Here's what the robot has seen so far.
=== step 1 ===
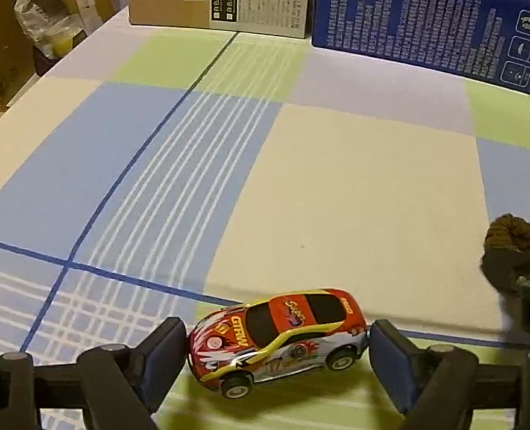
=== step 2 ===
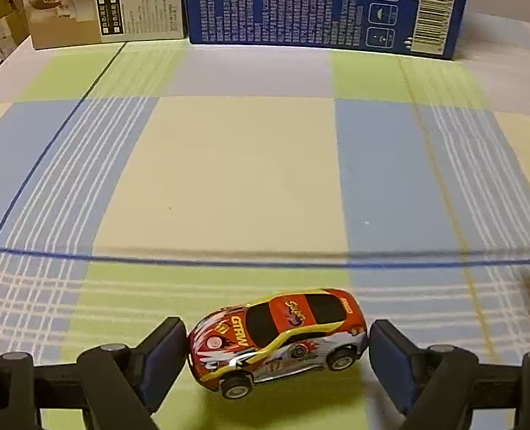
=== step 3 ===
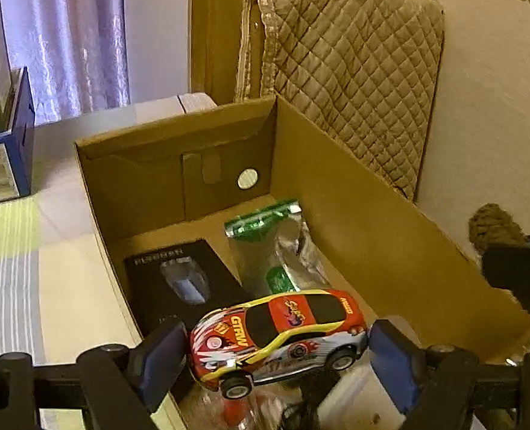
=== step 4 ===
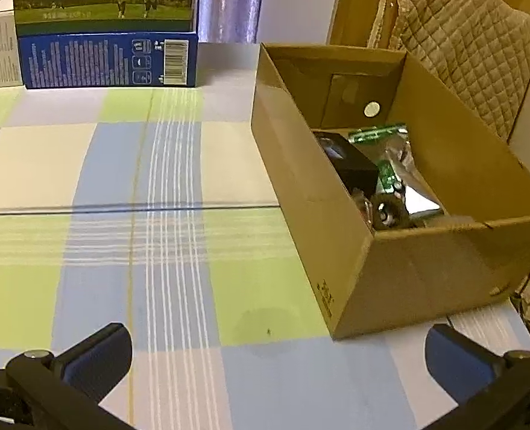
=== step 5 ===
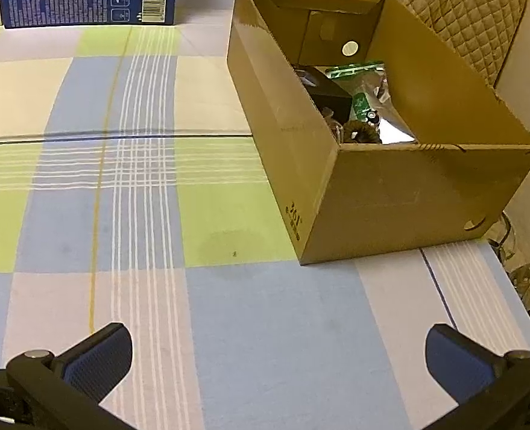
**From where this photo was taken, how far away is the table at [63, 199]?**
Its depth is about 39.0 cm.

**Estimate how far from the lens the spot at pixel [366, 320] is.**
I'd estimate 35.3 cm.

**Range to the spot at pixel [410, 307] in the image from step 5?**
The depth is 36.7 cm.

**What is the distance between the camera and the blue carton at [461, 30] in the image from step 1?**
Estimated at 34.3 cm.

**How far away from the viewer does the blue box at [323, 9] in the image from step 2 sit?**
40.3 cm from the camera.

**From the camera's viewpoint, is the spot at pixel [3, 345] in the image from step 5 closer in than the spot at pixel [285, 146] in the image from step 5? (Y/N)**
Y.

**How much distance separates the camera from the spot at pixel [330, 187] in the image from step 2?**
Estimated at 28.4 cm.

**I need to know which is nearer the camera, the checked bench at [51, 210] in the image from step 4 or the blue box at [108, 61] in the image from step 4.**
The checked bench sits closer.

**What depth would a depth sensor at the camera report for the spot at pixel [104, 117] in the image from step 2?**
The depth is 34.1 cm.

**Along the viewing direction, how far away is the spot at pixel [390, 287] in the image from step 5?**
Looks like 37.8 cm.

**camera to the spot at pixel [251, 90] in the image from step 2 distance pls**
36.8 cm or so.

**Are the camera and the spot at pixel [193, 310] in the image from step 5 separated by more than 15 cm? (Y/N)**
Y.

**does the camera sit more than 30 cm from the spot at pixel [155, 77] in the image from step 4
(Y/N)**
Y.

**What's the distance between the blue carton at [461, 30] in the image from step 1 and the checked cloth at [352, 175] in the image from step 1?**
19.7 cm or so.

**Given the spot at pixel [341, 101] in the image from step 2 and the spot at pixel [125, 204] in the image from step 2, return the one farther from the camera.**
the spot at pixel [341, 101] in the image from step 2

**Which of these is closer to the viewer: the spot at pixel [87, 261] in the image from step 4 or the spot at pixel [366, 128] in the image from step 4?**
The spot at pixel [87, 261] in the image from step 4, it seems.

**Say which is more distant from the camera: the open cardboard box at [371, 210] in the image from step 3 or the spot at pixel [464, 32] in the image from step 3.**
the spot at pixel [464, 32] in the image from step 3

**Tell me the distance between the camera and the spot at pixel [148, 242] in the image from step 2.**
Estimated at 25.1 cm.

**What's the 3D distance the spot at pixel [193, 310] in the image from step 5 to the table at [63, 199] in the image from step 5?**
Looks like 16.8 cm.

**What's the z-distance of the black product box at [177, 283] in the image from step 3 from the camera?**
It's 34.0 cm away.

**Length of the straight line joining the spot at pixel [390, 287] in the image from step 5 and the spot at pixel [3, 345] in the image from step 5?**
Just about 31.9 cm.

